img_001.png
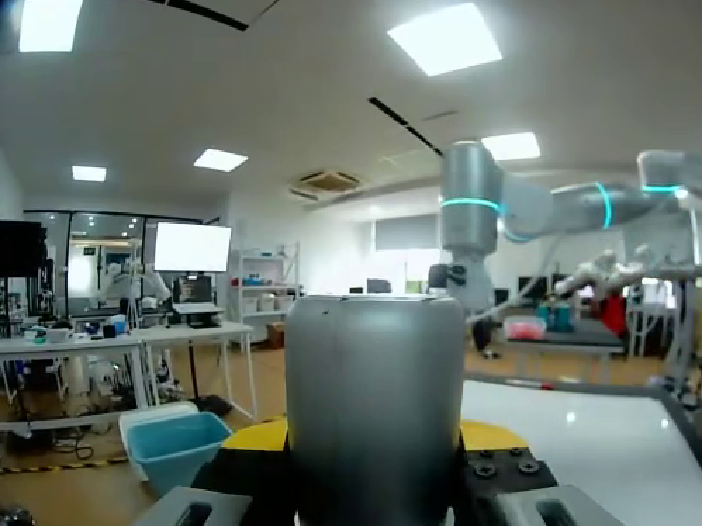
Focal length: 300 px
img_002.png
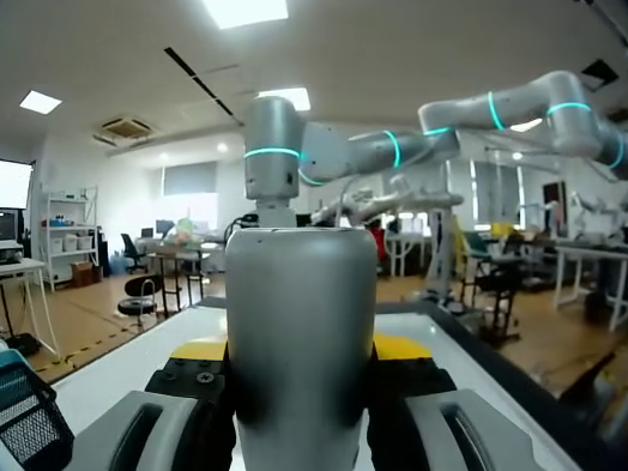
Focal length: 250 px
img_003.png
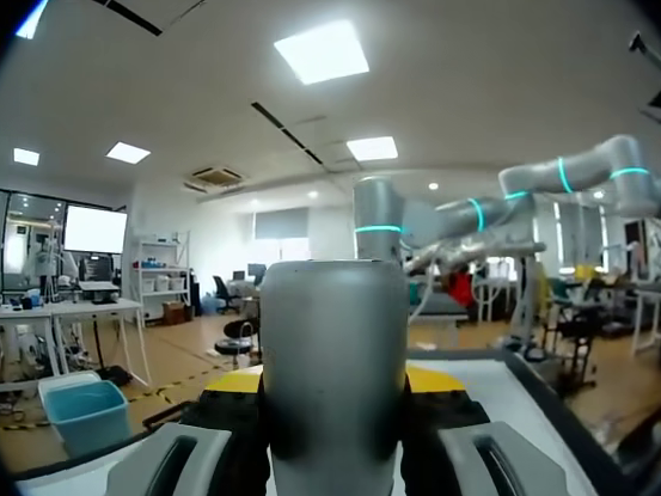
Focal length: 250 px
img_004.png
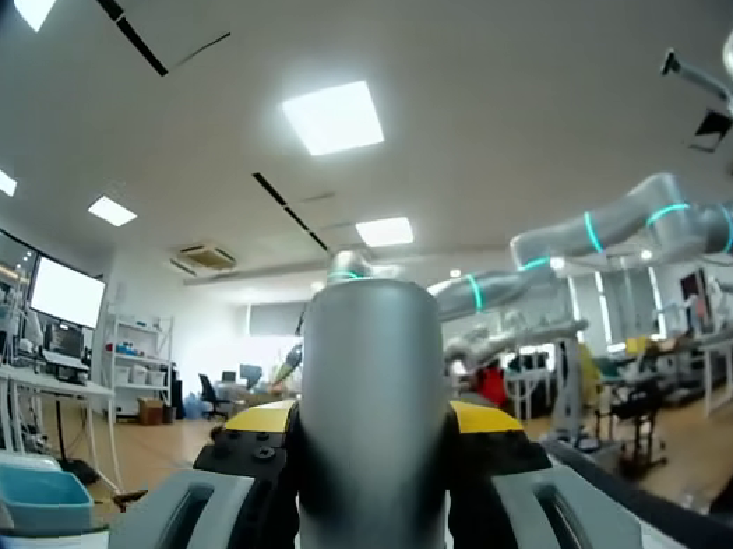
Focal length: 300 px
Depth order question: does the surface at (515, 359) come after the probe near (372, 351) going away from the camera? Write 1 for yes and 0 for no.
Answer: 1
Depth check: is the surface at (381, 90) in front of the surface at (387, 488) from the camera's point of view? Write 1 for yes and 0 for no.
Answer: 0
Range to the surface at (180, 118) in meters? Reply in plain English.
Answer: The surface at (180, 118) sits about 1.67 m away.
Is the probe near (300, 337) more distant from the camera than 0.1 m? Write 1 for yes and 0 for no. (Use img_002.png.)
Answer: 0
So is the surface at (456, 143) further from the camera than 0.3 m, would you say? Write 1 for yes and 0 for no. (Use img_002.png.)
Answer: 1
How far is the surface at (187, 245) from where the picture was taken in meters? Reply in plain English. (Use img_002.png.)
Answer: Somewhere near 2.05 m.
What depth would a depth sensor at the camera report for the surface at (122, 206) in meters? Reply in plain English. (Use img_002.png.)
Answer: Somewhere near 4.36 m.
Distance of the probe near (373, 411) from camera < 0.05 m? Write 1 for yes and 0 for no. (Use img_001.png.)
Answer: 0
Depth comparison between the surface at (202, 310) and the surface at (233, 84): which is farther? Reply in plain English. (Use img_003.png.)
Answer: The surface at (202, 310) is the more distant one.
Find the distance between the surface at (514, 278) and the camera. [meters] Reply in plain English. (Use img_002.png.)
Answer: Roughly 1.78 m from the viewpoint.
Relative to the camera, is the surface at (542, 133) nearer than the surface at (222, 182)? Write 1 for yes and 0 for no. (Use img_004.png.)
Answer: 1
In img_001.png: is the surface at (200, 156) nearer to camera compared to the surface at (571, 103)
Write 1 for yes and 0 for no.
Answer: 0
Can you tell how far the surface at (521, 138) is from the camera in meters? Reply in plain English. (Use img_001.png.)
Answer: It's about 2.64 m away.
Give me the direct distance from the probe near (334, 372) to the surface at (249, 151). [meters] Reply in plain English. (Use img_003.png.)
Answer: About 3.65 m, straight-line.
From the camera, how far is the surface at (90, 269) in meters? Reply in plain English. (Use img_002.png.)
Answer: Its depth is about 3.00 m.
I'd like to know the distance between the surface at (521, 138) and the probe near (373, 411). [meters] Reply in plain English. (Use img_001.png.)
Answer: 3.44 m or so.
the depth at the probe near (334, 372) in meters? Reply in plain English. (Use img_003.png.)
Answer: Maybe 0.07 m.
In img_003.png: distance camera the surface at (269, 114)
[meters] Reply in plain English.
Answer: The camera is 2.40 m from the surface at (269, 114).
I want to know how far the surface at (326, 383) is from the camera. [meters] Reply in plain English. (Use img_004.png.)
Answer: That's 0.08 m.
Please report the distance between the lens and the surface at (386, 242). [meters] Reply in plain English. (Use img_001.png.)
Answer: Roughly 6.17 m from the viewpoint.
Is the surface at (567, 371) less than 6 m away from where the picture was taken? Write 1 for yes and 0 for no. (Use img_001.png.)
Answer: 1
